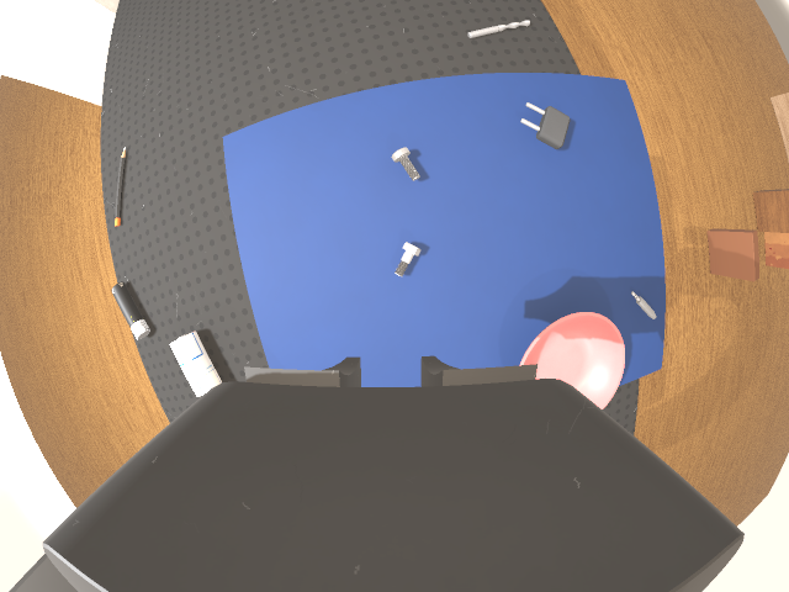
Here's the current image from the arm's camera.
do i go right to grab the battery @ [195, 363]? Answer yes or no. No.
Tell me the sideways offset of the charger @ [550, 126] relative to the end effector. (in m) Something like 0.140 metres right.
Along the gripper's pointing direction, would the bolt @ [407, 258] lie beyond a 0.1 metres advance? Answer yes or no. Yes.
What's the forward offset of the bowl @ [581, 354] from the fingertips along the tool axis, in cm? 11.8 centimetres more.
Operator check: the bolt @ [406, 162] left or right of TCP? Right, no doubt.
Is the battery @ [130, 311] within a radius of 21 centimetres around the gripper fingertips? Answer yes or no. No.
